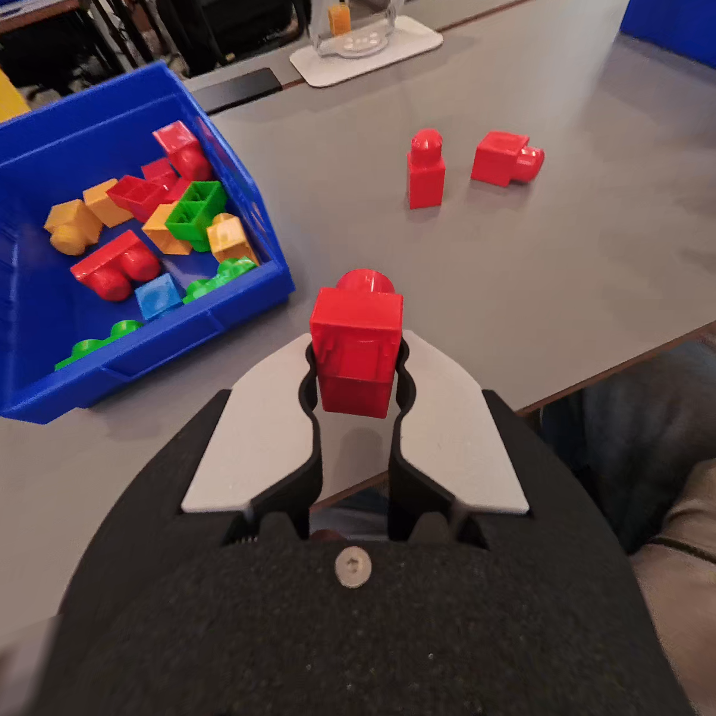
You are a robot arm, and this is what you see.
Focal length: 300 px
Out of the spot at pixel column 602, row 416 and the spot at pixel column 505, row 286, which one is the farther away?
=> spot at pixel column 602, row 416
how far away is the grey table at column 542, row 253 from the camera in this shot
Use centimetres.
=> 25.3
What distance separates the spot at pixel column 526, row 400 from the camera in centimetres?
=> 19.8
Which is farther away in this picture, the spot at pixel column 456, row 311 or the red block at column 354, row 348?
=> spot at pixel column 456, row 311
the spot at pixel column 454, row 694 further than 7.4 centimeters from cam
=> no
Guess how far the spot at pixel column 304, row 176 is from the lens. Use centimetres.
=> 35.5
